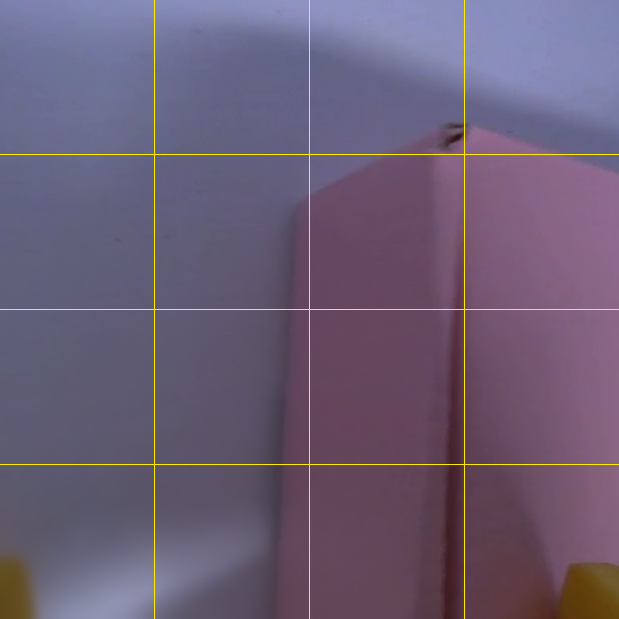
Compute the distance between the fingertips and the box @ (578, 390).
5.3 cm.
